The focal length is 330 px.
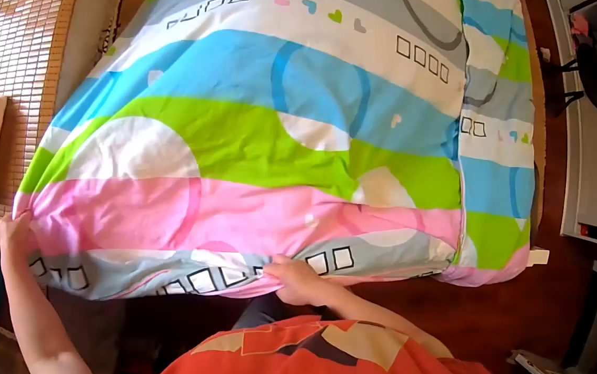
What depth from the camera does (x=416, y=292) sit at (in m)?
2.10

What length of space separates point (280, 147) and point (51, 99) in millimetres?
494

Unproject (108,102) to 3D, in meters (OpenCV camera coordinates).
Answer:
(-0.368, -0.177, 0.551)

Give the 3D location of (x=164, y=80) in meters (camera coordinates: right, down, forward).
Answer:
(-0.238, -0.200, 0.538)

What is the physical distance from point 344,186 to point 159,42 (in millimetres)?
505

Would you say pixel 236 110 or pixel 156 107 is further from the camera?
pixel 236 110

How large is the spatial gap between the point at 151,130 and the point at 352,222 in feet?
1.52

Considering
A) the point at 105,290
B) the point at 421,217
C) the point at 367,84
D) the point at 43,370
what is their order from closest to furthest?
the point at 43,370
the point at 105,290
the point at 367,84
the point at 421,217

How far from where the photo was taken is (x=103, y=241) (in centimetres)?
53.6

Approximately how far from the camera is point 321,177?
64.8cm

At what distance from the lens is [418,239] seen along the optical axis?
72.6 cm

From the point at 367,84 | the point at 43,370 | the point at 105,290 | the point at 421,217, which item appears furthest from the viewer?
the point at 421,217

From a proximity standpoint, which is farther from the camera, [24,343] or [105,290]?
[105,290]

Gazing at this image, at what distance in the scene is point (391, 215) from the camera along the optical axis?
74.5 cm

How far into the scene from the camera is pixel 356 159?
2.201ft

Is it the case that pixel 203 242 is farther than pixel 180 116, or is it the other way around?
pixel 203 242

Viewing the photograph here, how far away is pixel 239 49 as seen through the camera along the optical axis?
555mm

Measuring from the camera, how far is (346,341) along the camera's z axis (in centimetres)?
31.1

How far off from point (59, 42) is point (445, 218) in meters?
1.00

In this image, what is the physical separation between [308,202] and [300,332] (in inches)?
13.08

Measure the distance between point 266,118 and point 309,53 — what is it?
155 mm

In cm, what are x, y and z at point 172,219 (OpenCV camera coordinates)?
(-24.2, 6.2, 59.2)

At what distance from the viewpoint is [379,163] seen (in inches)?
28.75
